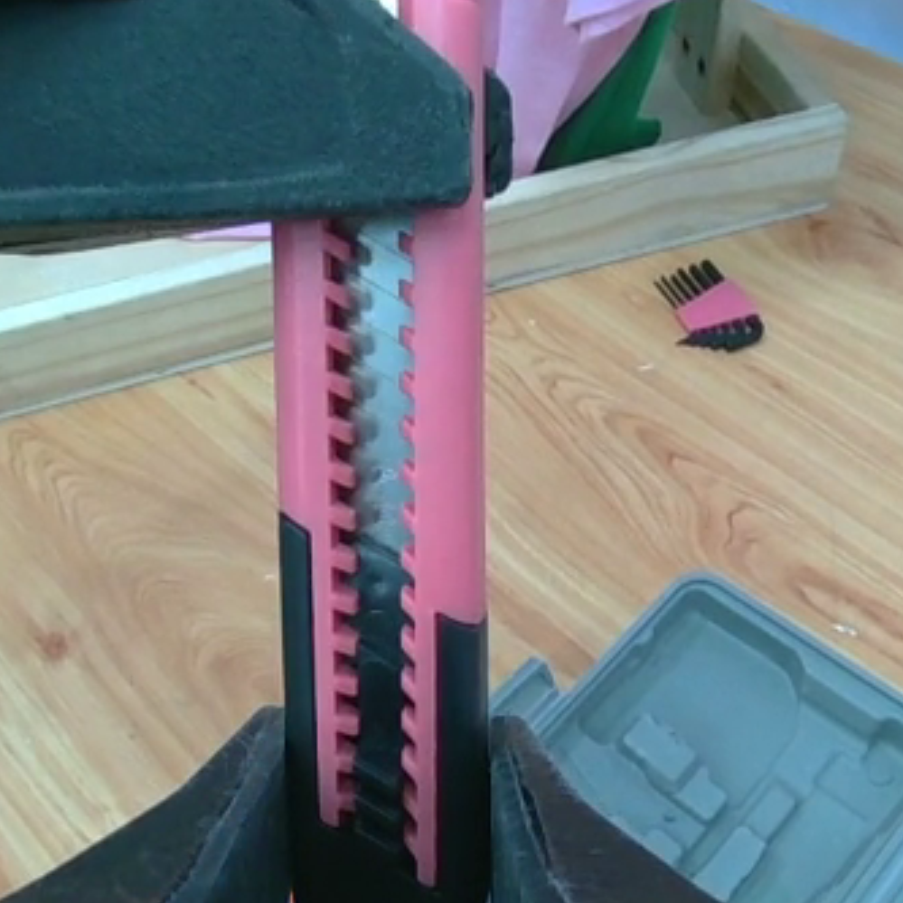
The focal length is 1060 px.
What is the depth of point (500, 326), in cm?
53.6
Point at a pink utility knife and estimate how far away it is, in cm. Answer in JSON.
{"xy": [378, 299], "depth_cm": 11.4}
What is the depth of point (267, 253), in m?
0.50
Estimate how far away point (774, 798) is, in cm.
37.9
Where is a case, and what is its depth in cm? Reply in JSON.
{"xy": [787, 779], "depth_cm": 38.7}
